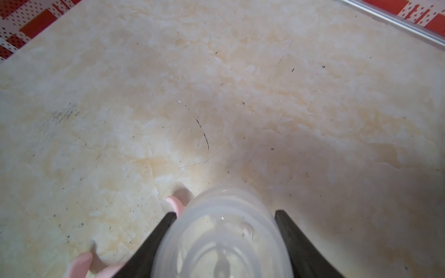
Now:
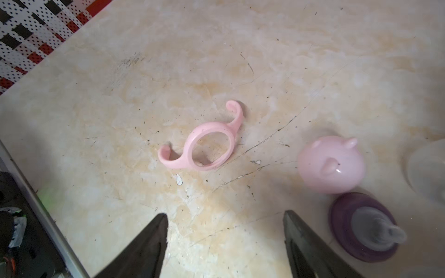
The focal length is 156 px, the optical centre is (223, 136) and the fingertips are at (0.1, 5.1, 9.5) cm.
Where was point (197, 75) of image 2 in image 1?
[140, 144]
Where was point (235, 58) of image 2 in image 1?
[189, 125]
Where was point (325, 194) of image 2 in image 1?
out of view
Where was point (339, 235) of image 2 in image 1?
out of view
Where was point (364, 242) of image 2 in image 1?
out of view
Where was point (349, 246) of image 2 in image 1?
out of view
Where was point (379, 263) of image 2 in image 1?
out of view
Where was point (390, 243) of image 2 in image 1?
out of view
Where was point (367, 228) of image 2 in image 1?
out of view
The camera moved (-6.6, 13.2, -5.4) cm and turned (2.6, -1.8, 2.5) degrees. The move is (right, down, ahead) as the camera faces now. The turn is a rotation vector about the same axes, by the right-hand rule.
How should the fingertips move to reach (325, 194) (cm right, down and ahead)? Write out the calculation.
In image 1: out of view, so can't triangulate
Depth ~ 20.4 cm
Right of the camera ~ 13.3 cm
Down from the camera ~ 7.1 cm
Offset = (right, down, depth) - fingertips = (13.3, 7.1, 20.4) - (0.1, 5.1, 9.5) = (13.2, 2.0, 10.9) cm
Would the fingertips close on that exact spot? no
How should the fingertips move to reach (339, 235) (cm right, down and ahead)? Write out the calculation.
In image 1: out of view, so can't triangulate
Depth ~ 18.0 cm
Right of the camera ~ 13.4 cm
Down from the camera ~ 10.6 cm
Offset = (right, down, depth) - fingertips = (13.4, 10.6, 18.0) - (0.1, 5.1, 9.5) = (13.3, 5.5, 8.5) cm
Would the fingertips close on that exact spot? no
